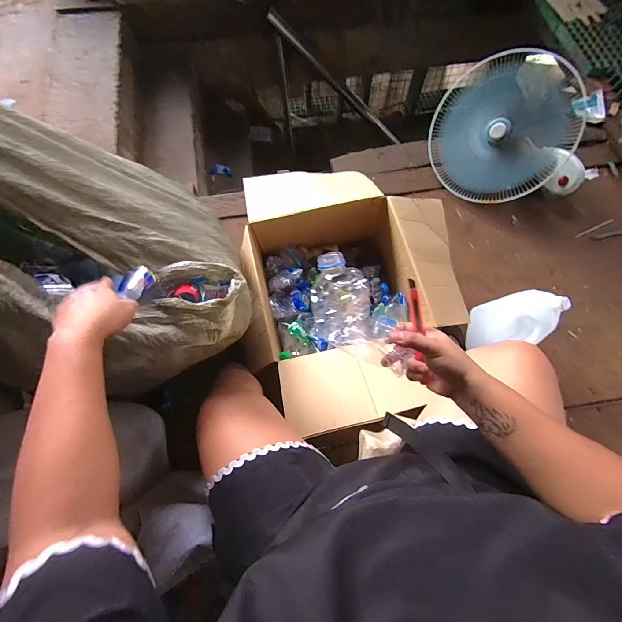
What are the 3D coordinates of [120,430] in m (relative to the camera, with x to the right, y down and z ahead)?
(-0.419, 0.262, 0.694)

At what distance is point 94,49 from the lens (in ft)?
4.53

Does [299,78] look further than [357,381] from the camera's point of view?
Yes

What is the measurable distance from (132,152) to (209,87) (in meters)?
0.74

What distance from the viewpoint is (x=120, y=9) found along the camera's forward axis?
1.49 m

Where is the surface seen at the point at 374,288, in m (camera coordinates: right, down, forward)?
(0.190, -0.066, 0.945)

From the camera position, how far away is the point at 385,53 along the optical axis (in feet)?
6.45

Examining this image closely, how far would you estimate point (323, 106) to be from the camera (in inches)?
86.29

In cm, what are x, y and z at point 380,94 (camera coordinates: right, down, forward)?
(49.5, -153.5, 224.3)

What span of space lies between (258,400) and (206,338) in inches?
5.97

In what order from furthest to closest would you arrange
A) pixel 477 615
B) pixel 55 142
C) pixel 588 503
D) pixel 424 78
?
pixel 424 78 > pixel 55 142 > pixel 588 503 > pixel 477 615

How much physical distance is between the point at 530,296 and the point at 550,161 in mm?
568

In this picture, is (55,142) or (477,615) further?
(55,142)

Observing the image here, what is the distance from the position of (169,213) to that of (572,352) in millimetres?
1236

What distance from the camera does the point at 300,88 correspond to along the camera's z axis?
2022 millimetres

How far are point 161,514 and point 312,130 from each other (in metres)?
2.40

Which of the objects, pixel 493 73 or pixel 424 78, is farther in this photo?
pixel 424 78

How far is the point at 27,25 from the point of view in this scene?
146.1cm

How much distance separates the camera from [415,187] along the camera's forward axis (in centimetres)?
120.3

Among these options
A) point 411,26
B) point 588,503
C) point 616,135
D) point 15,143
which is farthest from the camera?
point 411,26

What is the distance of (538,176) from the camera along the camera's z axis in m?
1.12

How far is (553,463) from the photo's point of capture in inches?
12.77

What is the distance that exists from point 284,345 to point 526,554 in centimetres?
69.7
